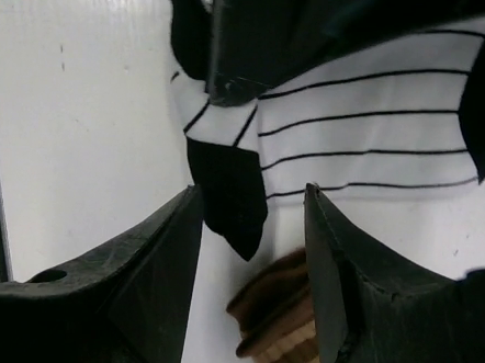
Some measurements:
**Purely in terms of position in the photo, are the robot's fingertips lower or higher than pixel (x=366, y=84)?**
The robot's fingertips are lower in the photo.

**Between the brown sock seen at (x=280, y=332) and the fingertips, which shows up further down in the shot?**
The brown sock seen at (x=280, y=332) is further down in the shot.

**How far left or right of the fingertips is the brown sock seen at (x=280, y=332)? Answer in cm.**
For the brown sock seen at (x=280, y=332): 1.2 cm to the right.

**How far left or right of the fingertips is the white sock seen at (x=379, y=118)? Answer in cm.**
For the white sock seen at (x=379, y=118): 5.7 cm to the right.

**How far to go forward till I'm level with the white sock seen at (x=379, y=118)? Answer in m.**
About 0.057 m along the axis.

